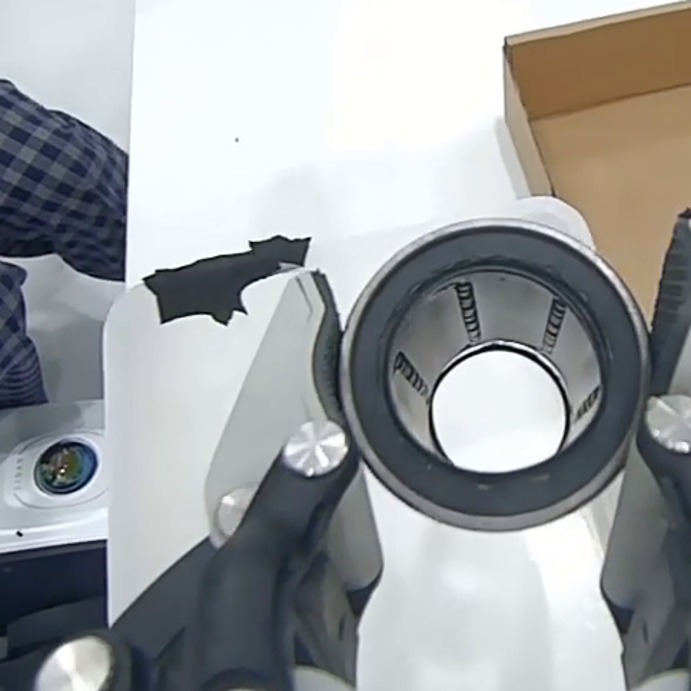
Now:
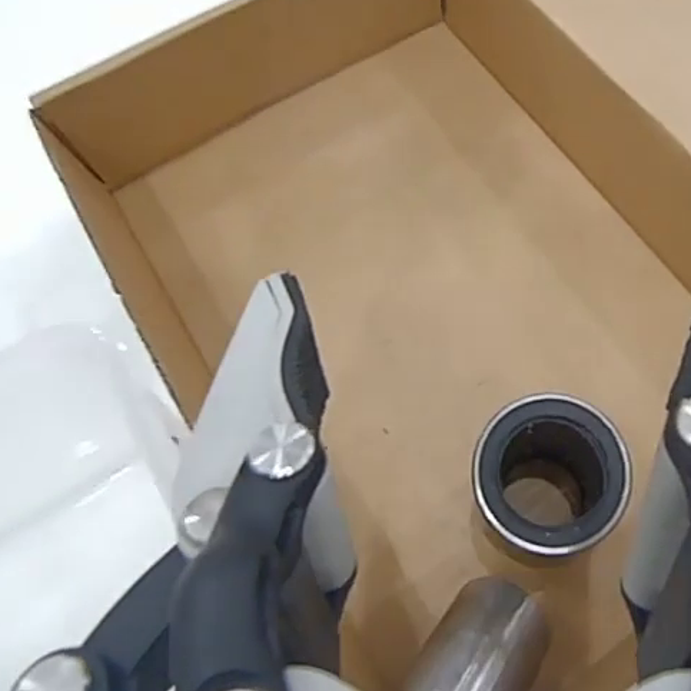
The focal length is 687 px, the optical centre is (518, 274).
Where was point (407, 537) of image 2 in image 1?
out of view
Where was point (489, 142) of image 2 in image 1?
out of view
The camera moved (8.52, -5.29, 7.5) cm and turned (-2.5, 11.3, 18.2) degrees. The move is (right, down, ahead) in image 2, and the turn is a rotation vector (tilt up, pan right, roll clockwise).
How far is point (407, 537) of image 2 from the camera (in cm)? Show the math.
Match in image 1: out of view, so can't triangulate
Estimated depth ≈ 27.3 cm
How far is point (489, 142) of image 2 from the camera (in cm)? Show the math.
Match in image 1: out of view, so can't triangulate
Estimated depth ≈ 35.6 cm
